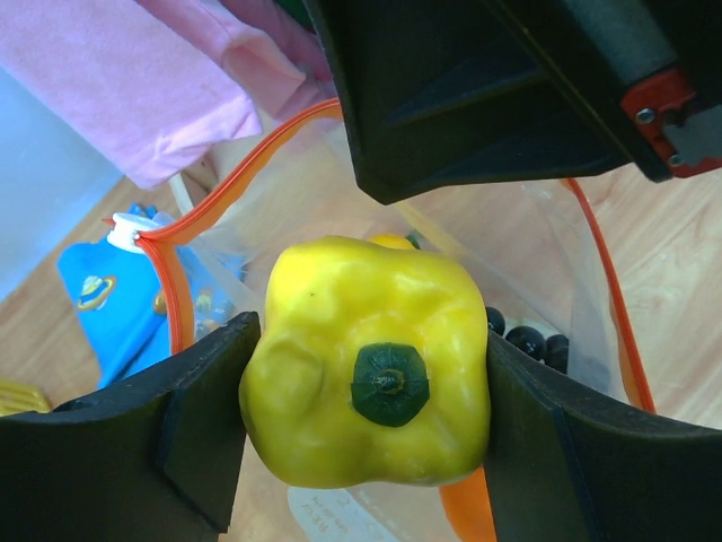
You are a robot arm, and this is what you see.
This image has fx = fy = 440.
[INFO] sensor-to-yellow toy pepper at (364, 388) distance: 102 millimeters
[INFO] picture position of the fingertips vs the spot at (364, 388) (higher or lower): higher
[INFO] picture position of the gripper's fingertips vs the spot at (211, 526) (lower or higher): higher
